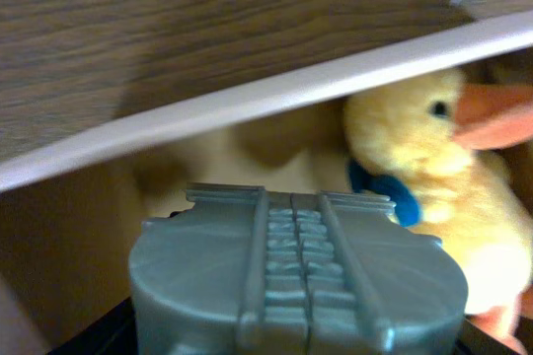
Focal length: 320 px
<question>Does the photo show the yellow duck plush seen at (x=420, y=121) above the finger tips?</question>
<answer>yes</answer>
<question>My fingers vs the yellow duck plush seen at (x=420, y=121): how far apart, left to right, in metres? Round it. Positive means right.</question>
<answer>+0.05</answer>
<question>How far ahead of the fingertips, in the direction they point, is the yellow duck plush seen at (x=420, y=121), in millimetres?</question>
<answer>50</answer>
